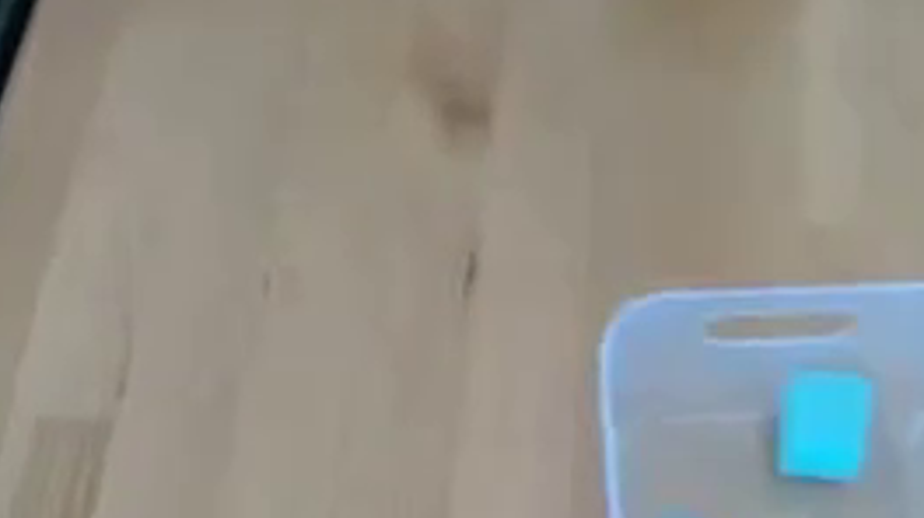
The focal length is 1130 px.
Could you tell me the width of the block seen at (824, 418)? Reply in plain English. Answer: The estimated width of the block seen at (824, 418) is 3.5cm.
Compute the depth of the block seen at (824, 418) in camera coordinates. Reply in plain English. Answer: The z-distance from the camera to the block seen at (824, 418) is 43.6cm.
